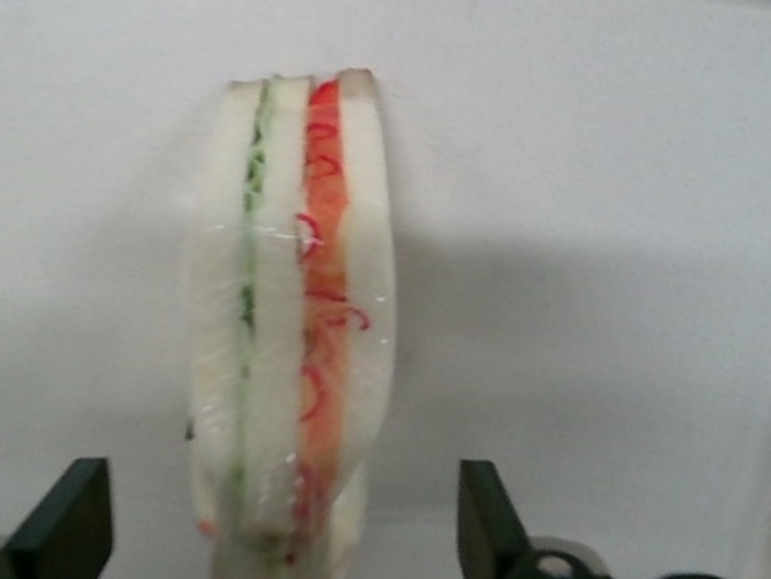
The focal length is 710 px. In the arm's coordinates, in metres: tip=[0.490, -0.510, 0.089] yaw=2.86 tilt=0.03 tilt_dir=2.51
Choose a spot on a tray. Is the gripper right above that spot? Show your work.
Tray: pixel (650, 149)
Where the gripper would land: (290, 480)
Error right in the picture ≈ 0.118 m
Error up in the picture ≈ 0.071 m
Picture right, in the arm's axes = (cos(yaw), sin(yaw)) = (cos(2.86), sin(2.86)) = (-0.961, 0.278)
Picture up, in the arm's axes = (-sin(yaw), cos(yaw)) = (-0.278, -0.961)
Move = error right × picture right + error up × picture up = 0.118 × (-0.961, 0.278) + 0.071 × (-0.278, -0.961) = (-0.133, -0.035) m
New position = tip + move = (0.490, -0.510) + (-0.133, -0.035) = (0.357, -0.545) m
Length of the move = √((-0.133)² + (-0.035)²) = 0.138 m
Lined up (within 0.02 m)? 0.138 ≥ 0.02, so no
